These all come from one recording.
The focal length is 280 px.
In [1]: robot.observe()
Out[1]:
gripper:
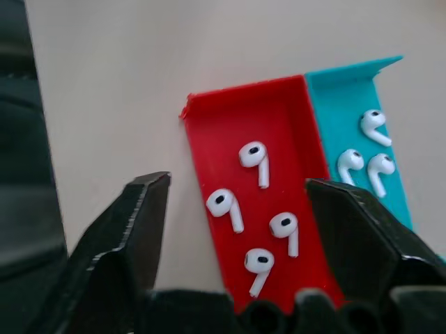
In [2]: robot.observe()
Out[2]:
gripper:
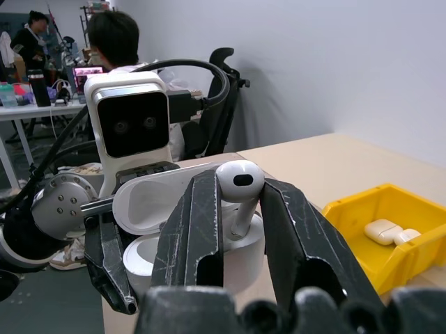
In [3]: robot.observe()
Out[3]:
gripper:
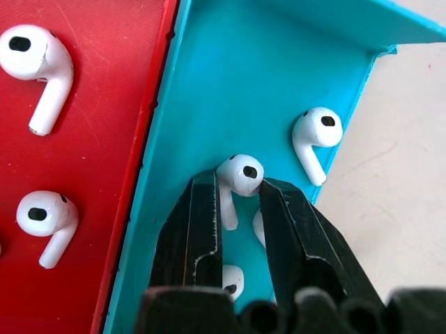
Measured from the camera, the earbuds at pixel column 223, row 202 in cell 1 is 6.6 inches away.
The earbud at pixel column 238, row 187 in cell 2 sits 3.6 inches from the camera.
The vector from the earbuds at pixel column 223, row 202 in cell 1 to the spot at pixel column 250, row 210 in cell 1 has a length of 0.9 inches.
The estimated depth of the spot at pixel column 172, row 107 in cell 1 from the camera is 7.0 inches.
